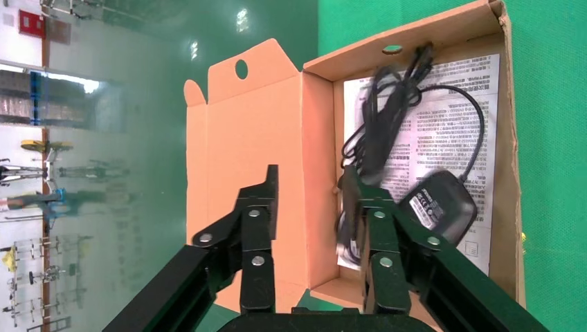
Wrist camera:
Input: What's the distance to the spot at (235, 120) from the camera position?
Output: It's 39.2 centimeters away.
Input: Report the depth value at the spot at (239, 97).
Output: Approximately 39.1 centimeters.
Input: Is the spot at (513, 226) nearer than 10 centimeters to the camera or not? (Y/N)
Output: N
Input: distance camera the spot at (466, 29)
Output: Depth: 22.3 centimeters.
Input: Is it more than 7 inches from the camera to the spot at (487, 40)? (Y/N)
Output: Y
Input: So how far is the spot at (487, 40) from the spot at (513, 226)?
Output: Just about 14.2 centimeters.
